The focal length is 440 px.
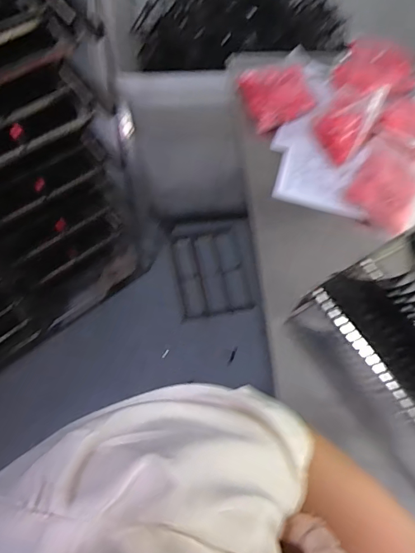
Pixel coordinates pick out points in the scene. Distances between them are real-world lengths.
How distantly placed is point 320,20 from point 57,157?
1.093 m

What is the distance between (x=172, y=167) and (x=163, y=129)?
5.40 inches

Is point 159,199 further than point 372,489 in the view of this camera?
Yes

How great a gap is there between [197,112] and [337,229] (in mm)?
617

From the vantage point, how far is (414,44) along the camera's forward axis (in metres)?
1.454

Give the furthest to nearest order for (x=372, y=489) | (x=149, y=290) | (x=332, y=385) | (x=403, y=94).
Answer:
(x=149, y=290), (x=403, y=94), (x=332, y=385), (x=372, y=489)

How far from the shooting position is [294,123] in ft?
2.504

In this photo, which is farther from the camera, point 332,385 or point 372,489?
point 332,385

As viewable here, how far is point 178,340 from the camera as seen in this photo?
1.444 m

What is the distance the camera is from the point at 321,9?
1.498 metres

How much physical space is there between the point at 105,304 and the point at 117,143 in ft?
2.121

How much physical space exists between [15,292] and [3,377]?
0.365 m

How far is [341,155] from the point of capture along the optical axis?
0.718 metres

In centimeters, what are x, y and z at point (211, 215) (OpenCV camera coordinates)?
(1.2, -20.0, 145.1)

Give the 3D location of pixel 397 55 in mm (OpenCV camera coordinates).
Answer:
(334, -388, 774)

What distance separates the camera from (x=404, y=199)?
673mm

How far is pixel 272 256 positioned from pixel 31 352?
94.0 centimetres

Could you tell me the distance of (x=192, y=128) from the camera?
46.59 inches

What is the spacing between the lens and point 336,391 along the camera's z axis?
68.0 centimetres

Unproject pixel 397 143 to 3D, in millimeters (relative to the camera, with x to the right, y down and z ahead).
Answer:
(303, -213, 704)

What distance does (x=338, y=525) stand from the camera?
1.318ft

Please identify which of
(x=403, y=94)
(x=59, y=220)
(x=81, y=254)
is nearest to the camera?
(x=403, y=94)

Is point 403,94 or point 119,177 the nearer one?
point 403,94
